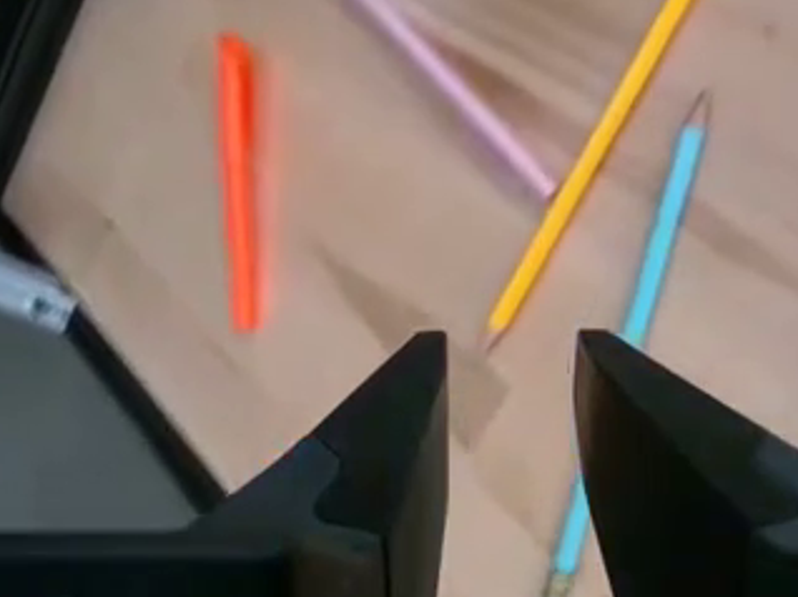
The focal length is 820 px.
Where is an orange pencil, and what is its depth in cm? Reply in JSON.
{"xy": [237, 89], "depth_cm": 38.1}
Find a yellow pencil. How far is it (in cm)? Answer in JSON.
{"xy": [565, 201], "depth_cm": 29.1}
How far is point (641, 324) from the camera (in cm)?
27.3
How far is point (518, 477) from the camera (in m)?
0.295
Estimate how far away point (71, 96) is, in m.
0.477
